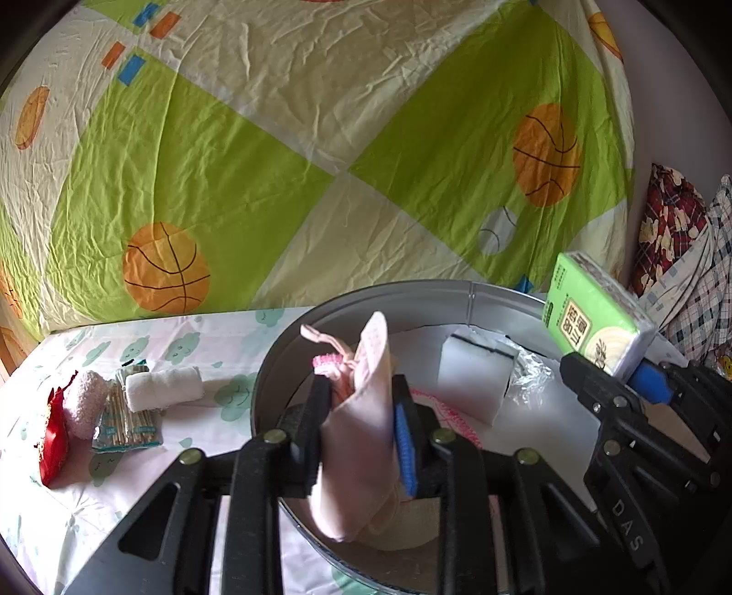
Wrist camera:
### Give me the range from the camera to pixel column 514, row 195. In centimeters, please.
31.1cm

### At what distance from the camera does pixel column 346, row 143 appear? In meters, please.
0.262m

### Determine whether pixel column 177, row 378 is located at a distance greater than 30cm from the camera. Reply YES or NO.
NO

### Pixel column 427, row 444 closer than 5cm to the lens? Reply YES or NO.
NO

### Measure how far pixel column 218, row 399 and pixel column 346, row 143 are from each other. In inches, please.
11.4in

